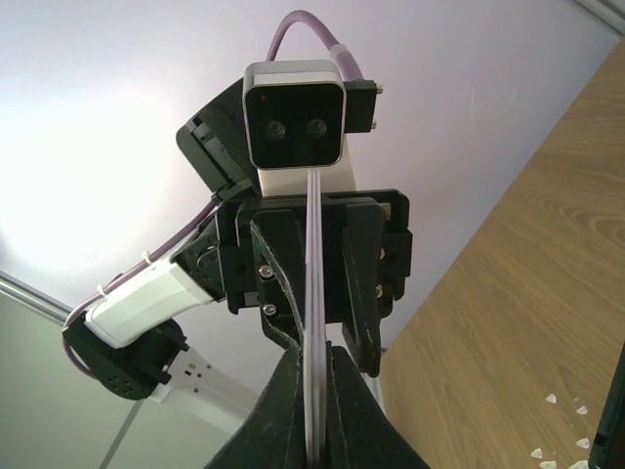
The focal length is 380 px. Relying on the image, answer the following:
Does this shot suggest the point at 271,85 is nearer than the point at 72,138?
Yes

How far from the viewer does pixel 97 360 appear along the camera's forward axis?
1.387 feet

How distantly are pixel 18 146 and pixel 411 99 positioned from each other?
2.468 ft

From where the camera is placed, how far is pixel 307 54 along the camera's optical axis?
65.4 cm

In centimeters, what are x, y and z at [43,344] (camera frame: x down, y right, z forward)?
(25.1, -62.7, 87.5)

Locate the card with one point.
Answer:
(312, 255)

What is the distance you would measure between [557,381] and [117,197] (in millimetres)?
769

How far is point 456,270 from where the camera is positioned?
66.7 cm

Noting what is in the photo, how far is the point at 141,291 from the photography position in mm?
359

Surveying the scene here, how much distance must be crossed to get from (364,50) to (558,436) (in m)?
0.604

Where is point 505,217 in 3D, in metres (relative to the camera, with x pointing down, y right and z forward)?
(-0.030, 0.309, 0.615)

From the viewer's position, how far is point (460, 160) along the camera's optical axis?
69.8 centimetres

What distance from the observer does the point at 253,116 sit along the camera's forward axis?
0.534 ft

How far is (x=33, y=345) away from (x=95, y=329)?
64.3 cm

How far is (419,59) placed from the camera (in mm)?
653

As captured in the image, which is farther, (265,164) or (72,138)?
(72,138)

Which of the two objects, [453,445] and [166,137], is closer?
[453,445]

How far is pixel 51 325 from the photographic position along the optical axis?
33.94 inches
